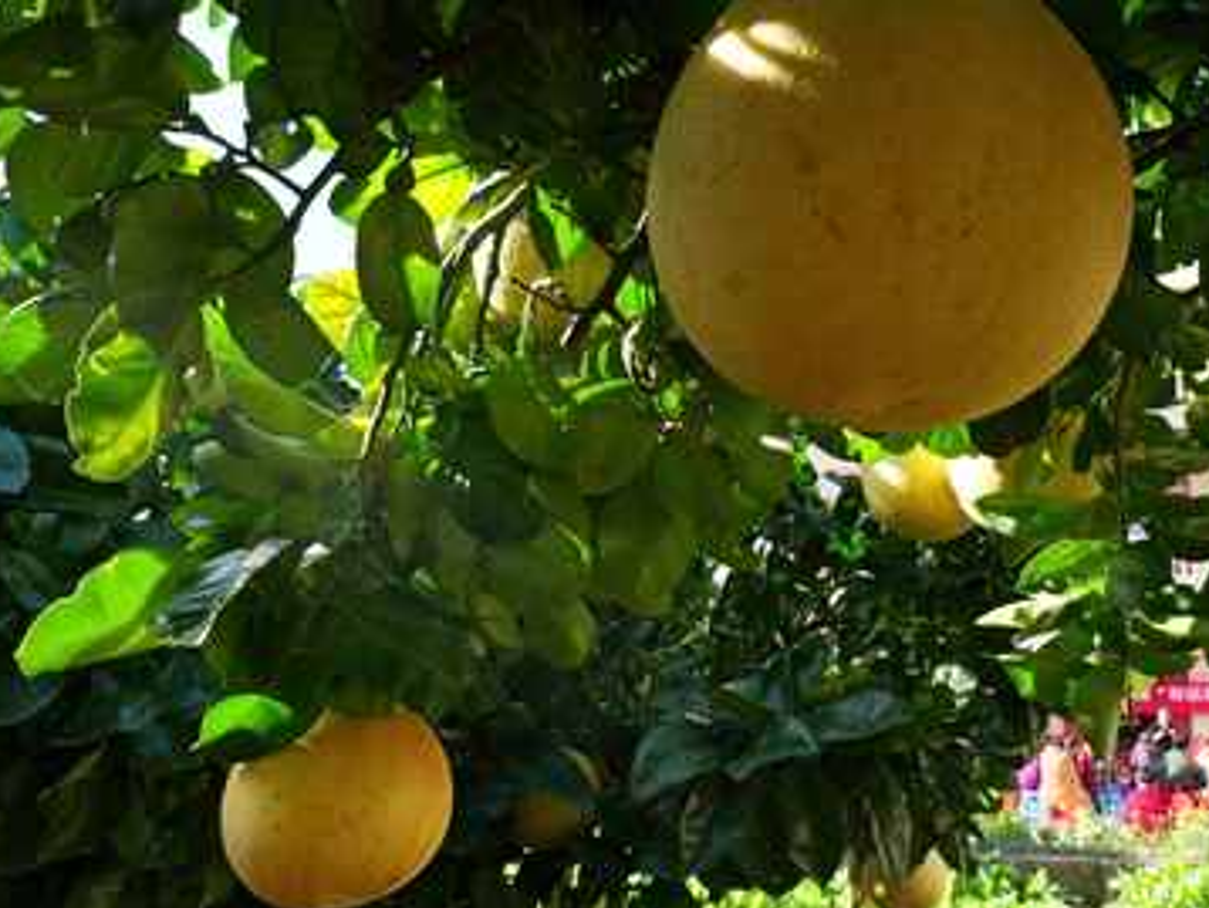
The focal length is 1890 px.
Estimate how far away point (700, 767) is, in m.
1.298
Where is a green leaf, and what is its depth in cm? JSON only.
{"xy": [103, 612], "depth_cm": 107.7}
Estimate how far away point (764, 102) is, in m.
0.991
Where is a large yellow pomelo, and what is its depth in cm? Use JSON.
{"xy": [339, 811], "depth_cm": 116.2}
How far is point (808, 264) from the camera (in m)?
0.988
